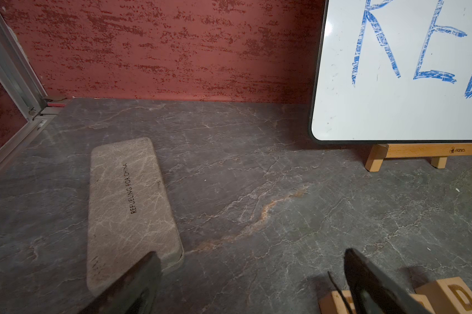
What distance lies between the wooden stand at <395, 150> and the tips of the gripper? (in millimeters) ~290 millimeters.
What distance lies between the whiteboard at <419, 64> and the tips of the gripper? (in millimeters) ~348 millimeters.
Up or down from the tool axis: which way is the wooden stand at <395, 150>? Down.
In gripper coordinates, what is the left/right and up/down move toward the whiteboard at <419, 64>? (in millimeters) Right 245 millimeters, up 74 millimeters.
